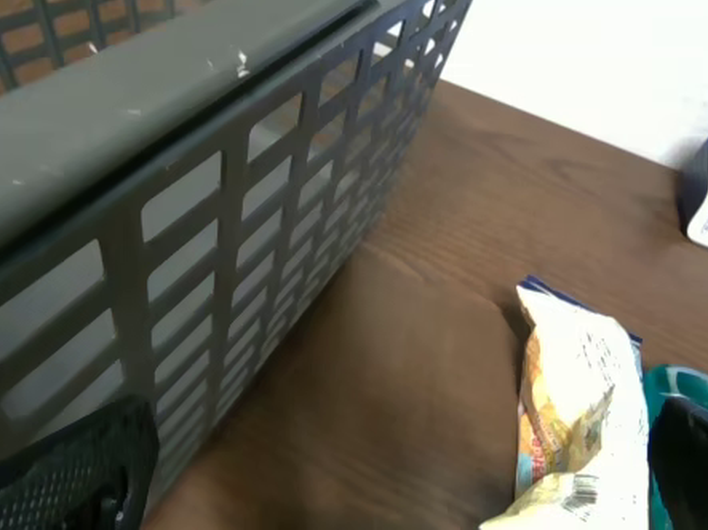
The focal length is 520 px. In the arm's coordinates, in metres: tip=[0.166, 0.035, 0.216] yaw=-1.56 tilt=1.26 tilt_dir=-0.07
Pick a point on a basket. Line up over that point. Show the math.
Basket: pixel (131, 209)
Going straight down, the gripper lands: below the image
Offset right in the image ≈ -0.050 m
Offset up in the image ≈ 0.019 m
Image right, in the arm's axes = (cos(yaw), sin(yaw)) = (cos(-1.56), sin(-1.56)) = (0.011, -1.000)
Image up, in the arm's axes = (-sin(yaw), cos(yaw)) = (1.000, 0.011)
Move = offset right × image right + offset up × image up = -0.050 × (0.011, -1.000) + 0.019 × (1.000, 0.011) = (0.018, 0.050) m
New position = tip + move = (0.166, 0.035) + (0.018, 0.050) = (0.184, 0.085) m
Distance to move = √(0.018² + 0.050²) = 0.053 m
Already lined up (within 0.02 m)? 0.053 ≥ 0.02, so no
